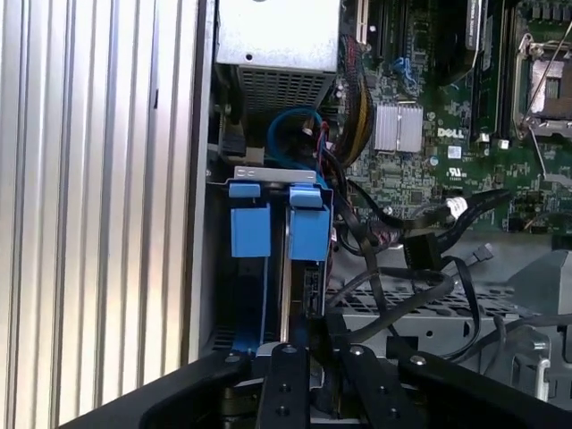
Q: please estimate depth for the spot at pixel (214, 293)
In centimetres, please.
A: Around 26.2 centimeters.
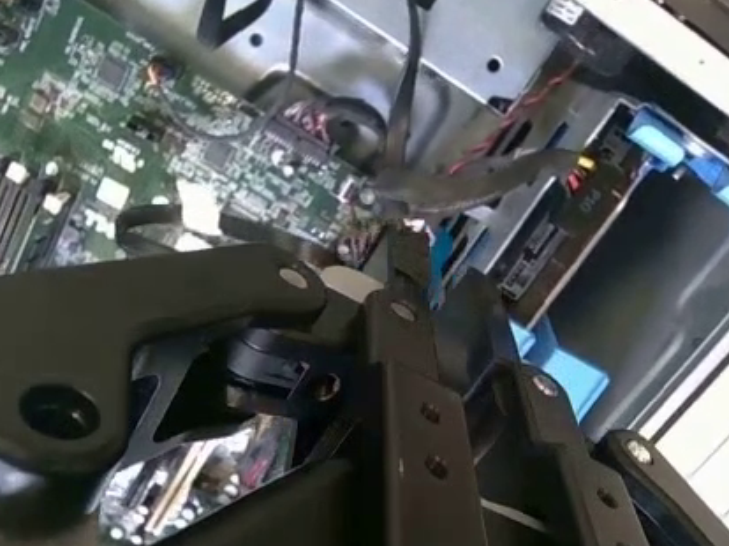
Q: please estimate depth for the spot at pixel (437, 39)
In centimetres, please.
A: Around 24.4 centimeters.
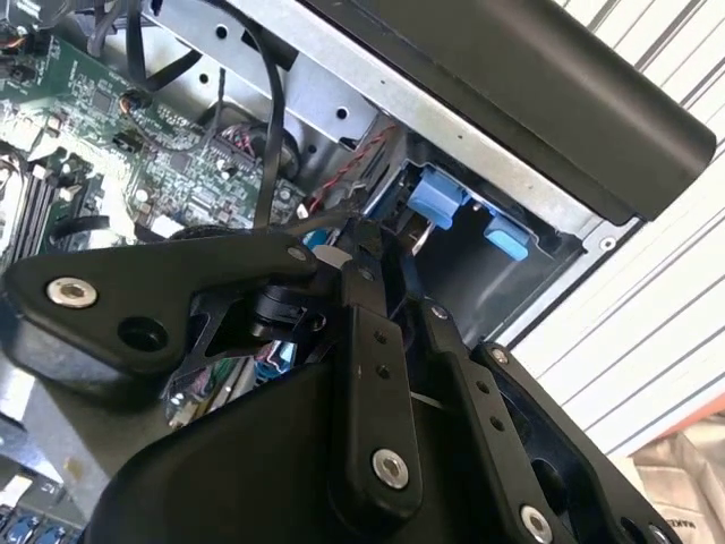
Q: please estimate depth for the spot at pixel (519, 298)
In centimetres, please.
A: Around 17.8 centimeters.
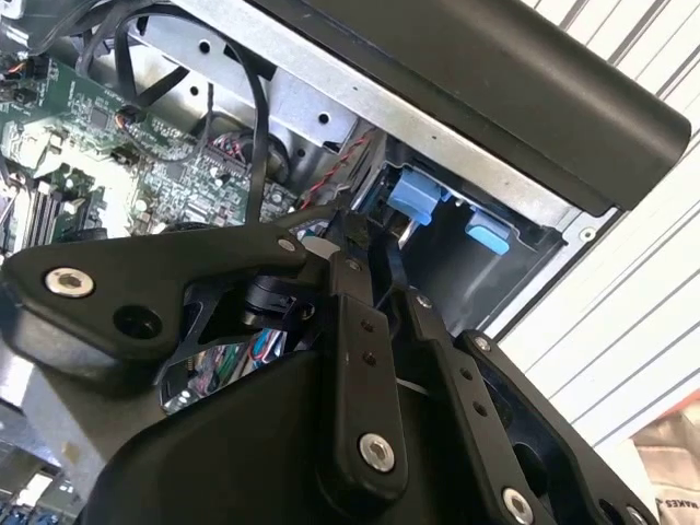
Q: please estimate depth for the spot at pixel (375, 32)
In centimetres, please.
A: Around 12.0 centimeters.
